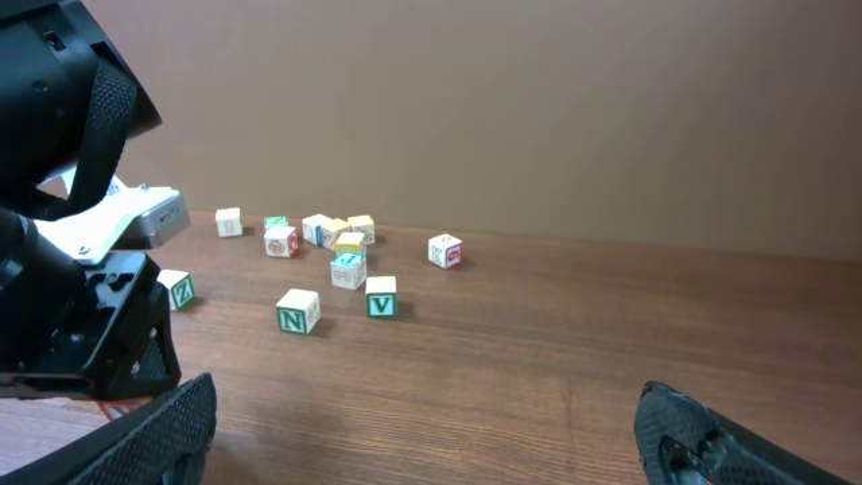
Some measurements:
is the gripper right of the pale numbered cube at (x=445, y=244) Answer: no
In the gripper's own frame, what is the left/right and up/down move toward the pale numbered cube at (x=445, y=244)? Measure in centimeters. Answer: 1.9 cm right / 15.2 cm down
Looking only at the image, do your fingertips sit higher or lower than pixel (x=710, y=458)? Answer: higher
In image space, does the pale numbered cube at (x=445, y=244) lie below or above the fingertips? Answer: above
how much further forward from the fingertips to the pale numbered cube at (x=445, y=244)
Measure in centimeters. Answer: approx. 41.0 cm
